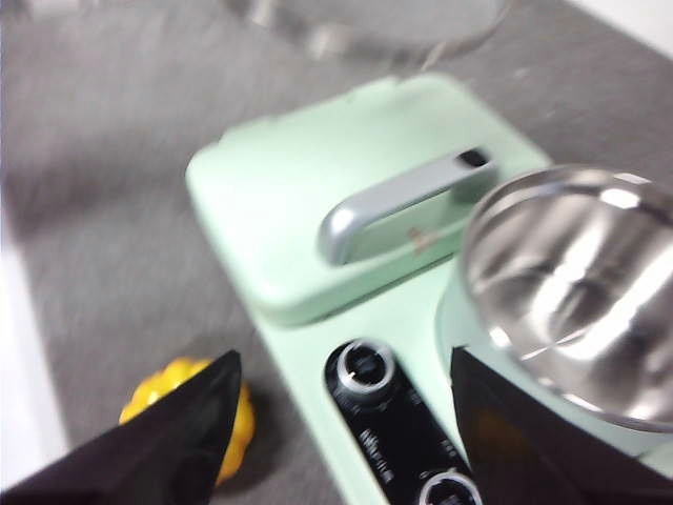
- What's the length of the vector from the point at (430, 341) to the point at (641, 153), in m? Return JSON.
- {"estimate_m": 0.37}
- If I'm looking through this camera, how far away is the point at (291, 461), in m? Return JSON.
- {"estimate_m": 0.32}
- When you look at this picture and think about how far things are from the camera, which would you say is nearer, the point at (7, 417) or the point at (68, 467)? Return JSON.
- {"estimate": "point at (68, 467)"}
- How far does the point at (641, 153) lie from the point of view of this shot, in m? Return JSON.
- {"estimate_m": 0.51}
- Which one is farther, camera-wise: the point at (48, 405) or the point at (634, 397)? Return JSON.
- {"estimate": "point at (48, 405)"}
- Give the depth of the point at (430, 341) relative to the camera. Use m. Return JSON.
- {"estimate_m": 0.32}
